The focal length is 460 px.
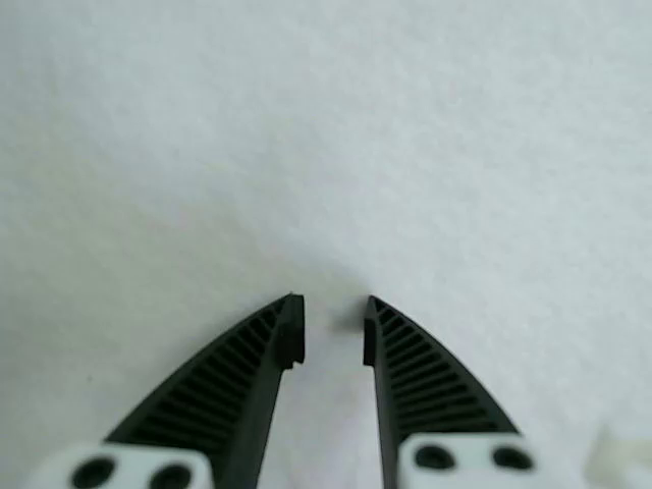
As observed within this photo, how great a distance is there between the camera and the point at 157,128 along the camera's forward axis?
12.9cm

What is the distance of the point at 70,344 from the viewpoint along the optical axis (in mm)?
138

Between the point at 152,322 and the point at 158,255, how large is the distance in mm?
21

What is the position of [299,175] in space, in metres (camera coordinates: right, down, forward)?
(-0.008, -0.019, 0.132)

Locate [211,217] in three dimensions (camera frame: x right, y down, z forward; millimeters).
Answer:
(-33, -7, 133)

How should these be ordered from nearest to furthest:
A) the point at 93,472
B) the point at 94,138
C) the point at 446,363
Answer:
1. the point at 93,472
2. the point at 446,363
3. the point at 94,138

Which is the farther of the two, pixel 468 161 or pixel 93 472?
pixel 468 161

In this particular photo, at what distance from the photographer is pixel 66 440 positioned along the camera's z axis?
5.64 inches

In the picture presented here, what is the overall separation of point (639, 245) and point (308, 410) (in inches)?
4.39

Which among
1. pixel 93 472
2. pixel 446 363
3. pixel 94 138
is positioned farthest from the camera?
pixel 94 138

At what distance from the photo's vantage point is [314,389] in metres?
0.142

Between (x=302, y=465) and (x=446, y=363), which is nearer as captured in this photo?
(x=446, y=363)

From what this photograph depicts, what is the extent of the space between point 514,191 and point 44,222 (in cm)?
13.6

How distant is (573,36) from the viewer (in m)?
0.128

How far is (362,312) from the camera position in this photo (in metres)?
0.139

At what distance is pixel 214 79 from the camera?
0.418ft

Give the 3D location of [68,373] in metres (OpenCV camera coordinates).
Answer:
(-0.078, 0.039, 0.140)

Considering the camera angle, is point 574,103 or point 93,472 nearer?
point 93,472

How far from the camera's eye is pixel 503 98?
0.130m

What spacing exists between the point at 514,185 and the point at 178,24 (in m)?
0.104

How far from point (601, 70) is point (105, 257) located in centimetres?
15.1

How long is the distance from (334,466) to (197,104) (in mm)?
117

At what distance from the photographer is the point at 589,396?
0.476 feet
